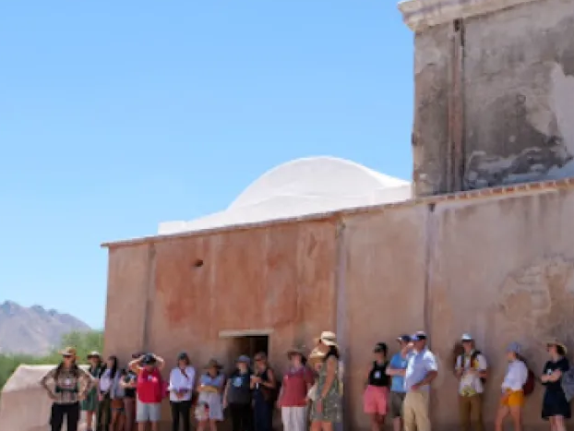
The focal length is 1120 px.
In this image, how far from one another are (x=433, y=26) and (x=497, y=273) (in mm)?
5362

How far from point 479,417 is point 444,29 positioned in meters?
7.22

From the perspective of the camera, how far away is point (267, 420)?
17.7 meters

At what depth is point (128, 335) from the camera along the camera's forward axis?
2163cm

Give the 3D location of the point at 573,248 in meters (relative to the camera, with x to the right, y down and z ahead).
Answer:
(3.94, 0.46, 15.32)

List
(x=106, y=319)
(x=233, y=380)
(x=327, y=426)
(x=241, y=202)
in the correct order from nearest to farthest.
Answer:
1. (x=327, y=426)
2. (x=233, y=380)
3. (x=106, y=319)
4. (x=241, y=202)

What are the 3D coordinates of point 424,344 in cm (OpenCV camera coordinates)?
(184, 173, 1503)

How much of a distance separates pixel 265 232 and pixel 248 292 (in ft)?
3.57

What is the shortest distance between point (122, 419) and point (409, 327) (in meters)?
5.98

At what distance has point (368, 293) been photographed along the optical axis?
58.2ft

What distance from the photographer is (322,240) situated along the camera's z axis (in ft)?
61.0

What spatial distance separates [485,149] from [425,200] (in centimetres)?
190

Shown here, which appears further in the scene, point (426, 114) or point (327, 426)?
point (426, 114)

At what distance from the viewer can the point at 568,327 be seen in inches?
594

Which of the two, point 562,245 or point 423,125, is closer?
point 562,245

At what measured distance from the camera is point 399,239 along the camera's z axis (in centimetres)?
1753

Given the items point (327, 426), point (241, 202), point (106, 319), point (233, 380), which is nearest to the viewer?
point (327, 426)

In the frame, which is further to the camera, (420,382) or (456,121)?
(456,121)

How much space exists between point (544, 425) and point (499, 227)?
2971mm

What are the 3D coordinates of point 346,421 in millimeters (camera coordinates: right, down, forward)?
(927, 3197, 17480)

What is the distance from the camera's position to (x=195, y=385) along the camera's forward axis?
19.3 m

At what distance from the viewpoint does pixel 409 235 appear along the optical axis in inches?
686

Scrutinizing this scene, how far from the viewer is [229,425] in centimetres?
1880
